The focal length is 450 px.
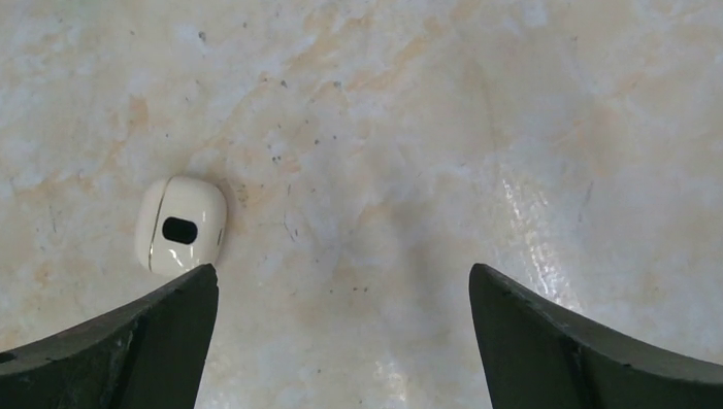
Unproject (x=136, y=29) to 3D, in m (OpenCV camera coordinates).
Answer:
(-0.131, -0.102, 0.257)

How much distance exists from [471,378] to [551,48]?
171 mm

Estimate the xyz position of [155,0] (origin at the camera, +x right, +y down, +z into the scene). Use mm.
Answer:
(-120, -118, 256)

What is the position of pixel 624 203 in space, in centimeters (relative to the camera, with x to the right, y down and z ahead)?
(12.8, 0.0, 21.7)

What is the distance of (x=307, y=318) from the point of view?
237 millimetres

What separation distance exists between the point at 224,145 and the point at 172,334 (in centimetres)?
15.6

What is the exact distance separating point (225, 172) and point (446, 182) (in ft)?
0.394

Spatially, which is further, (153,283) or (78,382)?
(153,283)

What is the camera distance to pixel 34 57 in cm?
26.7

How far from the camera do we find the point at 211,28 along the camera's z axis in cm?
25.1

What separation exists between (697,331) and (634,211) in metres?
0.063

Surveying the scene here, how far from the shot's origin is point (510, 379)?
11.0 centimetres

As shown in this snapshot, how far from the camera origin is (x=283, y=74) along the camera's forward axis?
9.60 inches

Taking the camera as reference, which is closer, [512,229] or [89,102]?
[512,229]

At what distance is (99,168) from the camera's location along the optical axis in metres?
0.258

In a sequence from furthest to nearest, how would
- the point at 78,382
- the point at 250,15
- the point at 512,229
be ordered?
the point at 250,15 → the point at 512,229 → the point at 78,382

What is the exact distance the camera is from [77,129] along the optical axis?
26.1cm

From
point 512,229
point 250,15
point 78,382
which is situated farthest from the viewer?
point 250,15

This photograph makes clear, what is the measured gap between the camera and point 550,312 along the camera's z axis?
101mm

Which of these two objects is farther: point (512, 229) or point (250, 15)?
point (250, 15)

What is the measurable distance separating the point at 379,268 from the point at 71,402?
173 millimetres

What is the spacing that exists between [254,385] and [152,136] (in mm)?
152

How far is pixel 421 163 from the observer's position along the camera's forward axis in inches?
9.12
